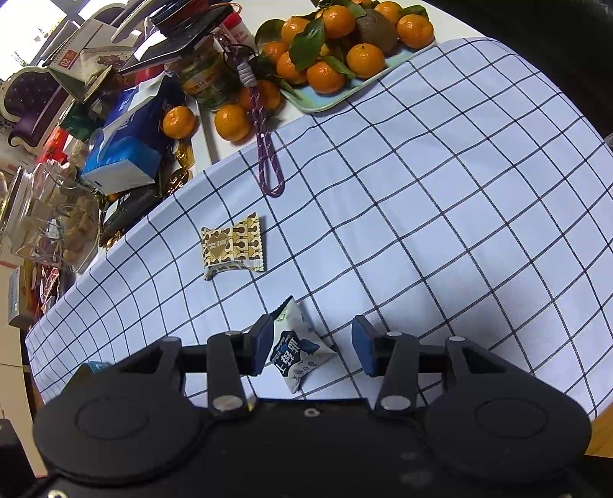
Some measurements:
the spot at (x=399, y=362) depth estimate (mm) = 73
camera depth of the checked cloth at (x=441, y=215) (mm) = 207
true distance the white-and-navy snack pouch at (x=297, y=347) to the checked cloth at (x=441, y=215) (mm) = 147
depth of the white-and-navy snack pouch at (x=297, y=347) (mm) = 191
distance from camera to the checked tablecloth at (x=422, y=211) (mm) = 213
lens-to-spot at (x=341, y=89) distance (mm) = 270
